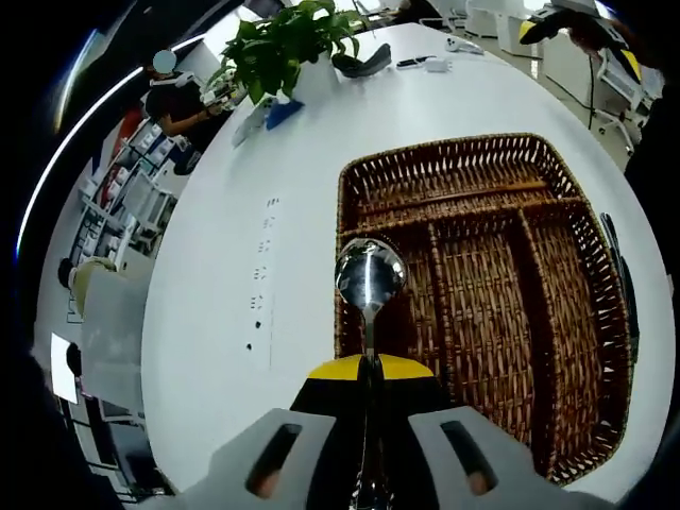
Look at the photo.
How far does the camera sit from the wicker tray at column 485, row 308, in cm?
Roughly 17.4 cm.
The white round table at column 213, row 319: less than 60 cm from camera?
yes
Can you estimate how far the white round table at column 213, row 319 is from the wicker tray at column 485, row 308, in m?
Looks like 0.373 m.
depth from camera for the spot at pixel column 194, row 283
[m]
It's about 0.357 m away.
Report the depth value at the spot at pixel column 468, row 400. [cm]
It's 14.8 cm away.
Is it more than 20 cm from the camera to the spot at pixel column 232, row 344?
yes
